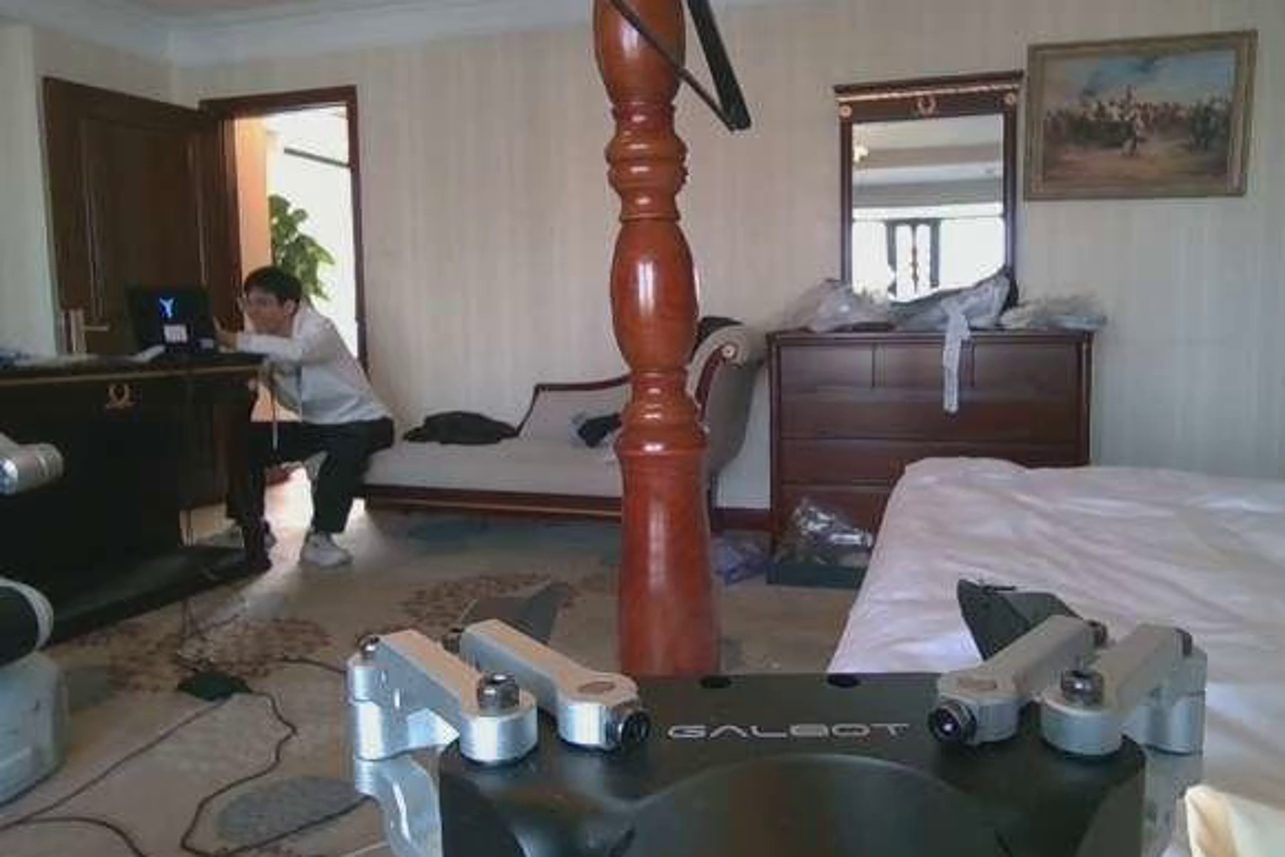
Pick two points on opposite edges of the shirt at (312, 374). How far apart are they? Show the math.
Physical span ~ 32.6 cm
Edges: (279, 397), (349, 351)
Span in the image = sqrt((349 - 279)**2 + (397 - 351)**2) = 84 px
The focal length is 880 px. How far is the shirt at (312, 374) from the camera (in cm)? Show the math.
Depth = focal length * physical span / span in the image = 880 * 32.6 / 84 = 341.5 cm
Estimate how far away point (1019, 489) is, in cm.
159.0
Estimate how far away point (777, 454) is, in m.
3.405
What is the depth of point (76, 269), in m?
3.934
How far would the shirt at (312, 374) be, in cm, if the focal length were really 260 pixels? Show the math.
Depth = focal length * physical span / span in the image = 260 * 32.6 / 84 = 100.9 cm
